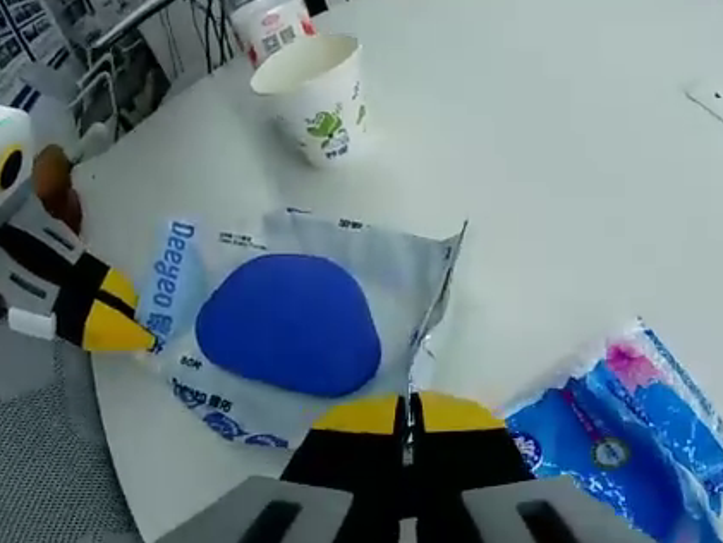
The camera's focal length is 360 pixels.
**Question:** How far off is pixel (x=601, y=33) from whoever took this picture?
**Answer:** 269 millimeters.

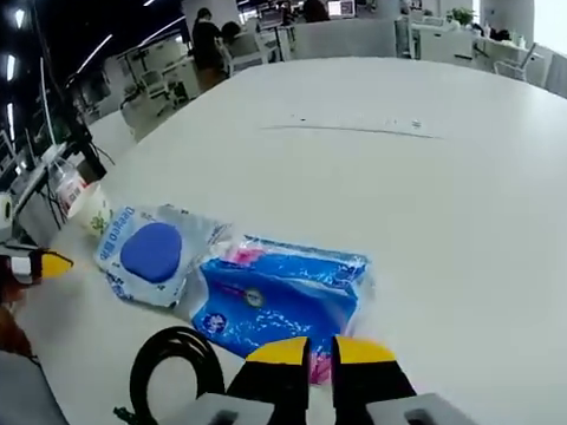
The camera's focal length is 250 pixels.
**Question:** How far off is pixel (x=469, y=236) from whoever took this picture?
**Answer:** 187 millimeters.

